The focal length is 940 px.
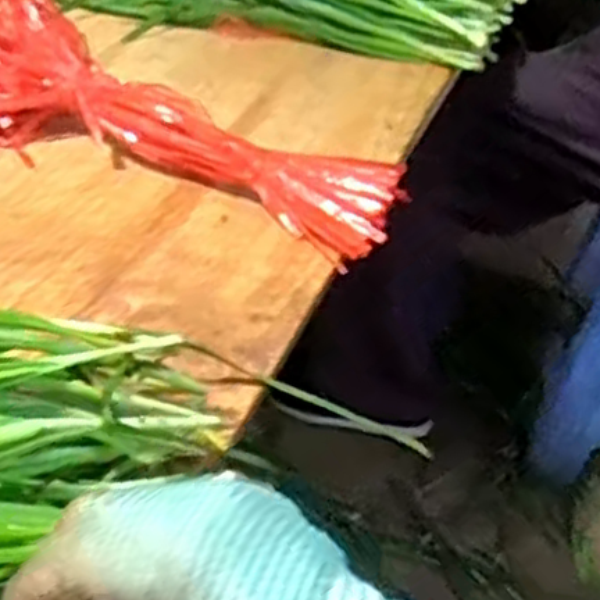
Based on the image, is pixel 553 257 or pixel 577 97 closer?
pixel 577 97

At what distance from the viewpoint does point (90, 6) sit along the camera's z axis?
2.617 feet

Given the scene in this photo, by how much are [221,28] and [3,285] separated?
0.377m

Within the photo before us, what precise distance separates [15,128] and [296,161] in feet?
0.632

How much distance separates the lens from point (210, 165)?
1.906ft

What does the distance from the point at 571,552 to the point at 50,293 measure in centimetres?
97.8

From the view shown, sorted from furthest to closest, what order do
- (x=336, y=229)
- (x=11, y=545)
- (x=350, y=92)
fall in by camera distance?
(x=350, y=92), (x=336, y=229), (x=11, y=545)

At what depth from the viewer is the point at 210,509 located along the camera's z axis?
271mm

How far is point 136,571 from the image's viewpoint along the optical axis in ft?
0.857

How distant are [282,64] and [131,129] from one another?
0.695ft

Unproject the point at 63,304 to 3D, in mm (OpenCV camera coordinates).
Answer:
(-124, 2, 490)

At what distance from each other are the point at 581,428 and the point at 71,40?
92.2 centimetres

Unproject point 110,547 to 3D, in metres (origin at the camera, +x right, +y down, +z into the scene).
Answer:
(-0.054, 0.071, 0.264)

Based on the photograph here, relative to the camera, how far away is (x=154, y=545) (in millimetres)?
262

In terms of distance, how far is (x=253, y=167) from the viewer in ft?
1.867

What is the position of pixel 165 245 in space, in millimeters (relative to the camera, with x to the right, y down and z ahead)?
(-77, -32, 545)

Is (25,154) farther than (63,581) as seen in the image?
Yes

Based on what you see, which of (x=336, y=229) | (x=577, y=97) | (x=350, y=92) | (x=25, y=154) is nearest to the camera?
(x=336, y=229)

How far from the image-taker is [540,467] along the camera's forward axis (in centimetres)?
134.2

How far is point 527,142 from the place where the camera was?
1061 mm

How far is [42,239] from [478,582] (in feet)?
2.704

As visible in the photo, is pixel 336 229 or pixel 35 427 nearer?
pixel 35 427

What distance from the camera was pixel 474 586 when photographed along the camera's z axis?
1159 millimetres
